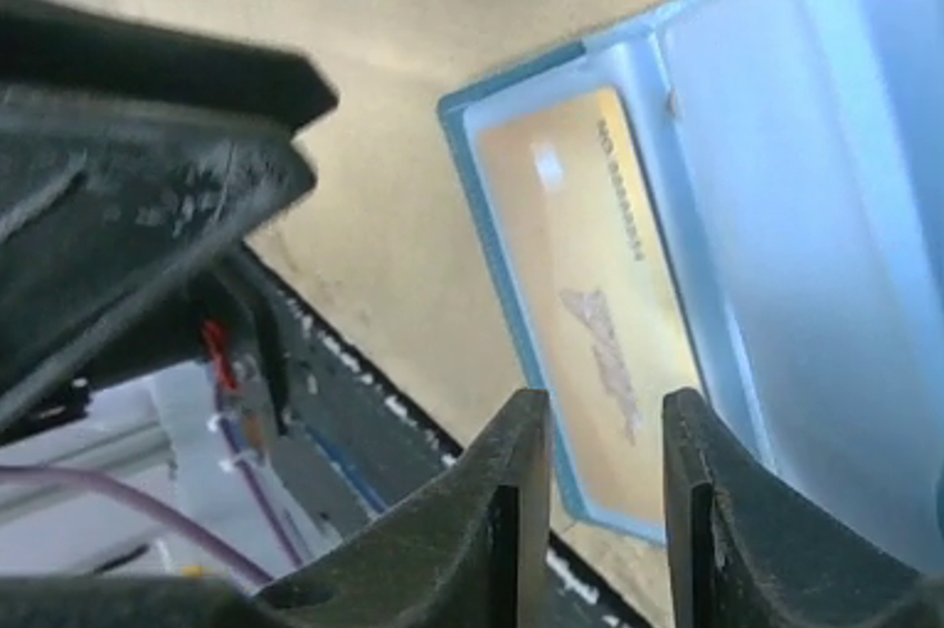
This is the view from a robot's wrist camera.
the depth move for the blue bifold card holder at pixel <883, 190> to reach the gold credit card at pixel <560, 168>, relative to the camera, is farther
To place the gold credit card at pixel <560, 168> at the blue bifold card holder at pixel <883, 190>, the robot would have to move it horizontally to the right in the image.
